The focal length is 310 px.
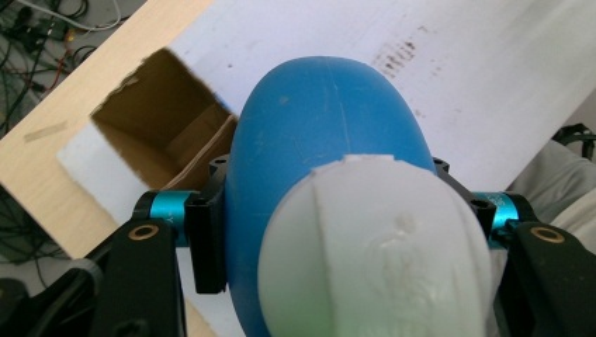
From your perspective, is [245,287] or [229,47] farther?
[229,47]

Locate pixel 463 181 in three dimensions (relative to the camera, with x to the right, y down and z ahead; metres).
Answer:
(0.232, 0.020, 0.422)

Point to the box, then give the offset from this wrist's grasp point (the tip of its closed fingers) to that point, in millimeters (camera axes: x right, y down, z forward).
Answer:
(165, 124), offset (-177, -62, 272)

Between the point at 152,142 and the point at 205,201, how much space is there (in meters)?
0.346

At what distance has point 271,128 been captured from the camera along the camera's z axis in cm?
8.2

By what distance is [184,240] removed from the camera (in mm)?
84

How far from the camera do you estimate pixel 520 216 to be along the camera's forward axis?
86 mm

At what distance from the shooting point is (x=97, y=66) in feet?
1.527

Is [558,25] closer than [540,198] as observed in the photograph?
Yes

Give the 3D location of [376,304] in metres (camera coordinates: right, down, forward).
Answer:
(0.014, 0.024, 0.053)

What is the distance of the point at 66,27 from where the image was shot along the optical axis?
1173mm

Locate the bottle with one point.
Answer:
[326,162]

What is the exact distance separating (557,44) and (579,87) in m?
0.073

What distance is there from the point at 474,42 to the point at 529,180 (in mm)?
275

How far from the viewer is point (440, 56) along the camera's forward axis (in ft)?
1.467

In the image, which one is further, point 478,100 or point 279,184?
point 478,100

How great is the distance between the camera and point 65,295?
2.55 inches

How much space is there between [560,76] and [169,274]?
23.05 inches

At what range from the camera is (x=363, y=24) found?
1.489 feet
